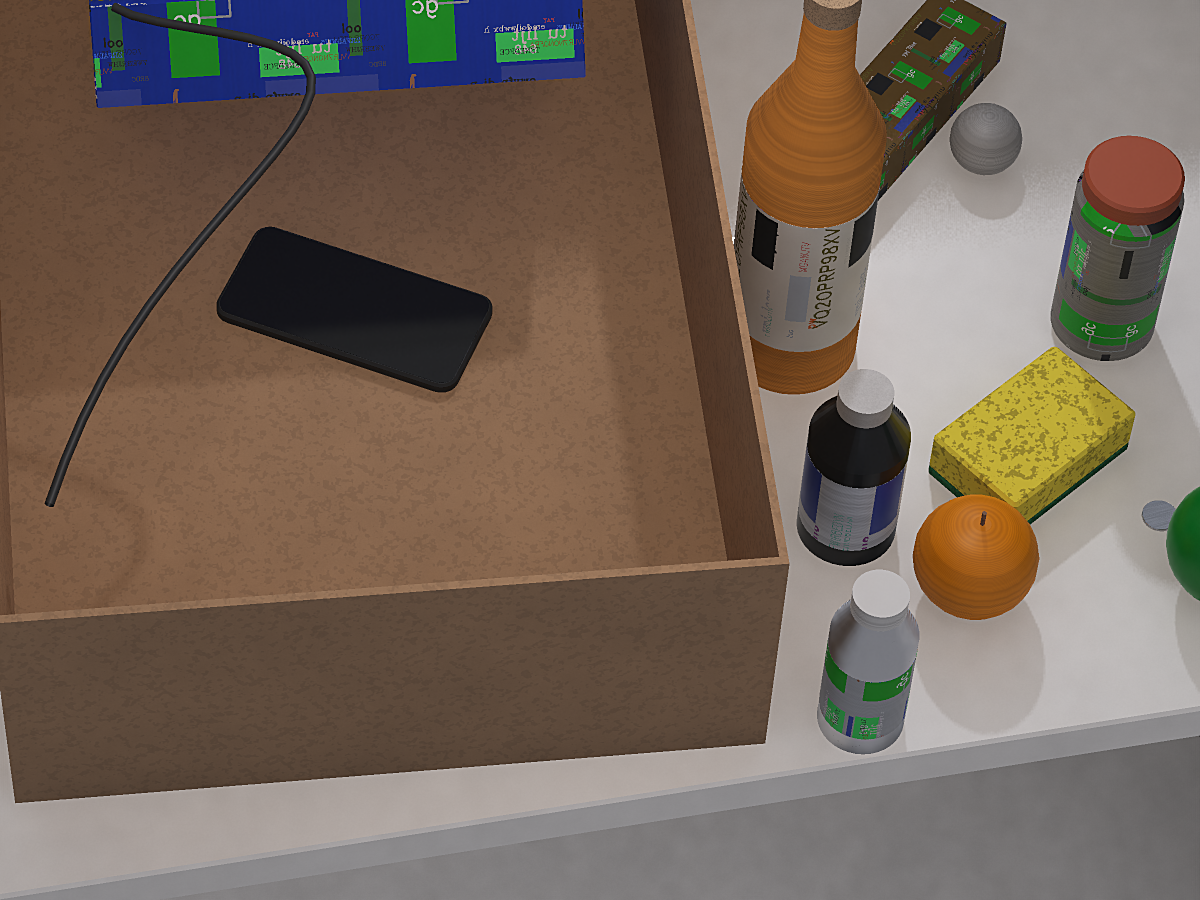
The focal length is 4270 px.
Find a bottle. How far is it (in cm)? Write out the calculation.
Position in the image: (869, 665)
Opposite edges: (826, 654), (913, 669)
Size in the image = sqrt((913 - 826)^2 + (669 - 654)^2) = 88 px
Actual size: about 4.6 cm
Depth = focal length * actual size / size in the image = 4270 * 4.6 / 88 = 223.2 cm
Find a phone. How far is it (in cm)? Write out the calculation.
Position in the image: (355, 309)
Opposite edges: (234, 269), (475, 348)
Size in the image = sqrt((475 - 234)^2 + (348 - 269)^2) = 254 px
Actual size: about 14.9 cm
Depth = focal length * actual size / size in the image = 4270 * 14.9 / 254 = 250.5 cm
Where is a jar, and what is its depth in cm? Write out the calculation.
Position in the image: (1118, 248)
Opposite edges: (1066, 237), (1170, 259)
Size in the image = sqrt((1170 - 1066)^2 + (259 - 237)^2) = 106 px
Actual size: about 5.9 cm
Depth = focal length * actual size / size in the image = 4270 * 5.9 / 106 = 237.7 cm
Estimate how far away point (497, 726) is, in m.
2.246
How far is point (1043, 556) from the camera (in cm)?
237.2
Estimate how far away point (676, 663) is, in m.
2.217
